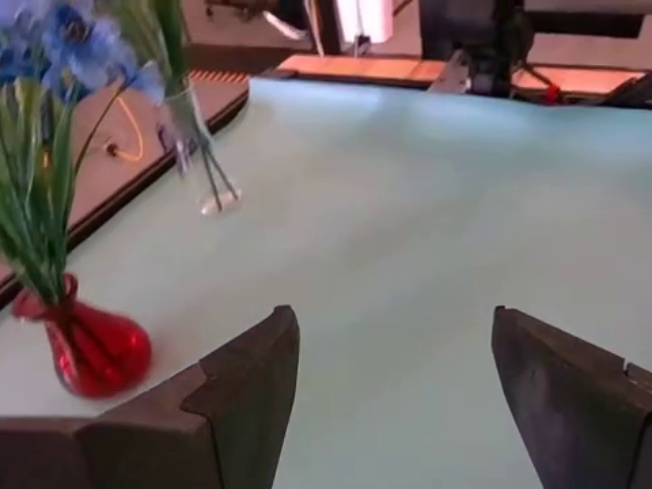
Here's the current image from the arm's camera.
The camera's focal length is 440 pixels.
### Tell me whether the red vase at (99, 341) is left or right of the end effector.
left

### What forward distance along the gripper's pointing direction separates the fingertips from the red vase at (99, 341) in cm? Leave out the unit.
18.5

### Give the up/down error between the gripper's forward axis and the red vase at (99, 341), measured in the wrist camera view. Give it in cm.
down 12.1

